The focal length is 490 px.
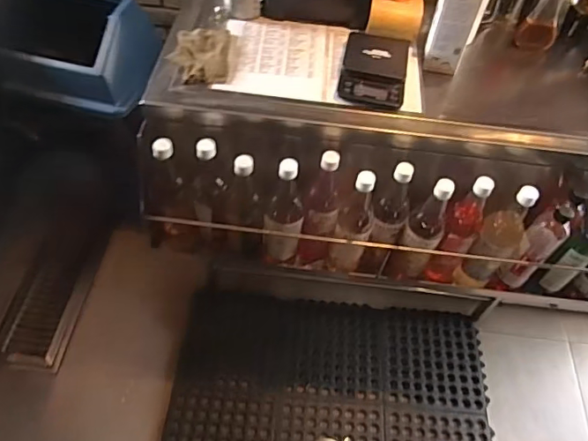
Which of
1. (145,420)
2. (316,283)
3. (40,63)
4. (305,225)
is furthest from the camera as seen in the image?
(316,283)

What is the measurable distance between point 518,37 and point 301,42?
47.1 centimetres

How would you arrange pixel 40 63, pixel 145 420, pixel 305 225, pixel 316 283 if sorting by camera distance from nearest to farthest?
1. pixel 305 225
2. pixel 40 63
3. pixel 145 420
4. pixel 316 283

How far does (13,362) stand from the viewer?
1.414 meters

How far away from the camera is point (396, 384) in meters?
1.450

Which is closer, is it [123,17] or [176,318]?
[123,17]

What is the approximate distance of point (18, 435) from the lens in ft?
4.275

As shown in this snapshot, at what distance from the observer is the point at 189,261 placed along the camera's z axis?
150.5 centimetres

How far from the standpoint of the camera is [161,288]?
59.20 inches

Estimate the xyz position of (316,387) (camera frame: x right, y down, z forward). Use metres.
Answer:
(0.066, 0.481, 1.413)

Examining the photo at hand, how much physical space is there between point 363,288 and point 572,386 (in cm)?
69.4

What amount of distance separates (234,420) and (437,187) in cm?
87.8

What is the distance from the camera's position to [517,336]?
1540mm

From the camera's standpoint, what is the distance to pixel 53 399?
1360 millimetres

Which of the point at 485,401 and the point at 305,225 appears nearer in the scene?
the point at 305,225

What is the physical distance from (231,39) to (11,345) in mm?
1098

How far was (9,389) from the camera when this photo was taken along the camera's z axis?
136.0cm

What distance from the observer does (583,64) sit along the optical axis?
109.1 centimetres

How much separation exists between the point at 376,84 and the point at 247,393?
36.55 inches

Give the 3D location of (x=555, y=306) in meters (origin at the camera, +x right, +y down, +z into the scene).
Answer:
(0.867, 0.285, 1.627)

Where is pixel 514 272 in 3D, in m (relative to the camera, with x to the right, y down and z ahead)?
(0.462, 0.108, 1.030)

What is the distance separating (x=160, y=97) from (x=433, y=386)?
1.120 metres

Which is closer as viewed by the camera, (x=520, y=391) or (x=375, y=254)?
(x=375, y=254)
